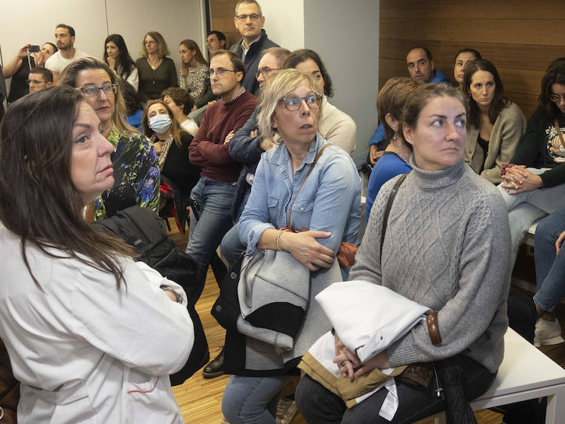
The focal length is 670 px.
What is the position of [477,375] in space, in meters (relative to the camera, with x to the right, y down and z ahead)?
(0.56, 0.47, 1.89)

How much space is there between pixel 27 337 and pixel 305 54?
2514 mm

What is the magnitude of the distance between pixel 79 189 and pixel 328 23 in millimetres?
4101

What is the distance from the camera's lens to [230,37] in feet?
27.4

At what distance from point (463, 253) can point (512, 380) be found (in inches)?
17.0

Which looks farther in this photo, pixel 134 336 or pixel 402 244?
pixel 402 244

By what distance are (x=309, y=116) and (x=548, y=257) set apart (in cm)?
196

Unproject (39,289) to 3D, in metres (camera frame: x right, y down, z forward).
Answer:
(-0.51, 0.16, 1.45)

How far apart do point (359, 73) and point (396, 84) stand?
2319mm

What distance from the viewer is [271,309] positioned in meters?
2.25

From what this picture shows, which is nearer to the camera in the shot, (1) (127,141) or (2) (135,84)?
(1) (127,141)

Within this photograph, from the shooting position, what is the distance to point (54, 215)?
1.51 metres

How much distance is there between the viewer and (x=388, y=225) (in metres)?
2.12

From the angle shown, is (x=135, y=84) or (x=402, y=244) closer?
(x=402, y=244)

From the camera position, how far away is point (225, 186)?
150 inches

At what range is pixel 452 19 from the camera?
5.30 m

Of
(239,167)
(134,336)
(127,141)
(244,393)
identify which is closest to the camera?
(134,336)

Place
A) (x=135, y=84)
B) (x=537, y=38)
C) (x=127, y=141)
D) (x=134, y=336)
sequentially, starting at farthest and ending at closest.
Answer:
1. (x=135, y=84)
2. (x=537, y=38)
3. (x=127, y=141)
4. (x=134, y=336)

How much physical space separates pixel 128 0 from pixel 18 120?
889cm

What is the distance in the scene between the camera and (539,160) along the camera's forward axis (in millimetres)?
4048

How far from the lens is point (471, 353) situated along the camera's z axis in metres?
1.89

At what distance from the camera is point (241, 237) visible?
2.54 m

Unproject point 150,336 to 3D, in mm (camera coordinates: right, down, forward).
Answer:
(-291, 275, 1518)
